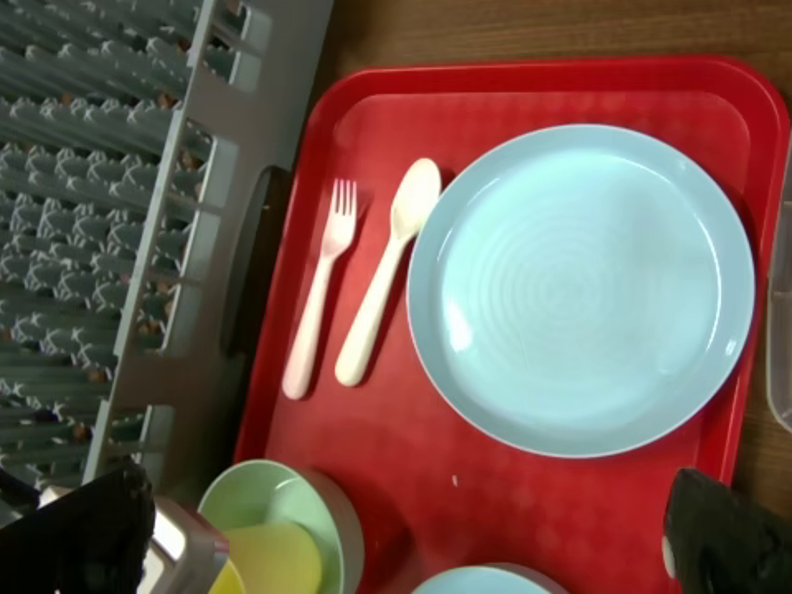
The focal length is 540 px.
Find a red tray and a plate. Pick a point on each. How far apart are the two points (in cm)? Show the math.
Red tray: pixel (464, 502), depth ~ 31.9 cm
Plate: pixel (581, 281), depth ~ 30.2 cm
Gap in the image plane ~ 14.7 cm
Depth gap = 31.9 - 30.2 = 1.7 cm
Total distance = sqrt(gap in the image plane**2 + depth gap**2) = sqrt(14.7**2 + 1.7**2) = 14.8 cm
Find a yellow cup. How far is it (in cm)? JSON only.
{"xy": [273, 566], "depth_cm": 29.1}
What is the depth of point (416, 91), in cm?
37.4
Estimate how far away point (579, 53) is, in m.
0.33
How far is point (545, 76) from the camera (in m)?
0.33
